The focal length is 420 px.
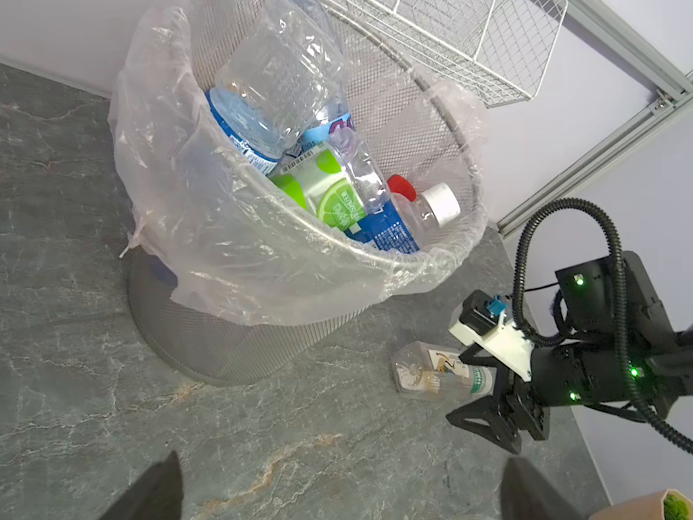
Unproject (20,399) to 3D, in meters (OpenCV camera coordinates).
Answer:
(-0.272, 0.108, 0.343)

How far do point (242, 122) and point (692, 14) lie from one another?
29.15 inches

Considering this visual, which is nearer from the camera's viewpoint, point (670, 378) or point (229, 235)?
point (229, 235)

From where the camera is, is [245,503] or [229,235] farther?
[245,503]

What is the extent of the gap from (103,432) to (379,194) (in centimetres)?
30.7

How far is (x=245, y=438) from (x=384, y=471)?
175 millimetres

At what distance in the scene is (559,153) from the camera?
857 mm

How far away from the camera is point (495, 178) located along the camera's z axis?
0.891 meters

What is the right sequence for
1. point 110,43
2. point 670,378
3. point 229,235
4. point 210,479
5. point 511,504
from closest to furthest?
point 511,504
point 229,235
point 670,378
point 210,479
point 110,43

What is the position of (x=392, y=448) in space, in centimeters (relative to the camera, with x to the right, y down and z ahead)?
(5.5, 21.5, 52.5)

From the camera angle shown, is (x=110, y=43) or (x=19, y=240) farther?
(x=110, y=43)

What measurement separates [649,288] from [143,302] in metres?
0.464

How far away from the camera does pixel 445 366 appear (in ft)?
2.111

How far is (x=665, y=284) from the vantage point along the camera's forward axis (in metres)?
0.761

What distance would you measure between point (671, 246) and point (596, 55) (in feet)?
1.114

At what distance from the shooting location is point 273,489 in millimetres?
423

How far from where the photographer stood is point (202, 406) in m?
0.422

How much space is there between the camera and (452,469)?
560 millimetres

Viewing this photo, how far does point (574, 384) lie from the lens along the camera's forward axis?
1.366 feet

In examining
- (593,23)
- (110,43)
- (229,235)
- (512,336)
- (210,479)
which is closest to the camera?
(229,235)

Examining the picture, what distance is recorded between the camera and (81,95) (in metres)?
0.521

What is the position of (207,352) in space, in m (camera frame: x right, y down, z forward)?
(-0.126, 0.078, 0.379)

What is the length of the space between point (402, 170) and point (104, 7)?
39.6 cm
